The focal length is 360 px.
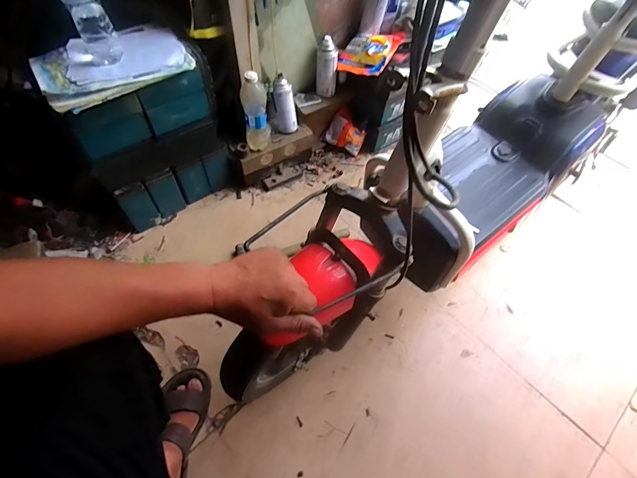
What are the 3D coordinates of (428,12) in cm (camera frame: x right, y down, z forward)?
(9.8, -20.1, 32.6)

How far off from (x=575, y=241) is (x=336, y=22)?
0.985m

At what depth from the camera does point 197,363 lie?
859 millimetres

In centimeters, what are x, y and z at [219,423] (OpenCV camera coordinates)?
(-21.6, 40.3, 79.1)

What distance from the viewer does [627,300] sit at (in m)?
1.027

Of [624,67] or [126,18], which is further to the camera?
[126,18]

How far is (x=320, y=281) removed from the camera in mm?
566

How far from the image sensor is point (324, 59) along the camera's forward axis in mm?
1053

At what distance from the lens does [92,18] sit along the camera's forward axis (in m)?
0.721

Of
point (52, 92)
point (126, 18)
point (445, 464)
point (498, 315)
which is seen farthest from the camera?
point (126, 18)

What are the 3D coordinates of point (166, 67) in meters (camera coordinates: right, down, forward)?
(-0.316, -0.355, 0.758)

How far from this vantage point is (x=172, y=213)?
1065mm

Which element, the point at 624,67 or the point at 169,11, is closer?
the point at 624,67

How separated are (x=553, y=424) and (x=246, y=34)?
115.2 cm

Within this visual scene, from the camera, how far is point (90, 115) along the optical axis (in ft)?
2.395

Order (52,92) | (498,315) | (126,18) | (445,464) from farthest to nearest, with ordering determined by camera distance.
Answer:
(126,18) → (498,315) → (445,464) → (52,92)

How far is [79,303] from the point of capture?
1.041ft

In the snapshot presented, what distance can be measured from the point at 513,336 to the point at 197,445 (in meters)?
0.791

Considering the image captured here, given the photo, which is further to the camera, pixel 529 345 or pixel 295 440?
pixel 529 345

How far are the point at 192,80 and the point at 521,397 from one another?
104.8cm

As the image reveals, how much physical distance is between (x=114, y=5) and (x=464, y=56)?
1.301 m

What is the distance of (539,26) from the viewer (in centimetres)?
181.1

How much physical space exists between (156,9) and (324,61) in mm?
689
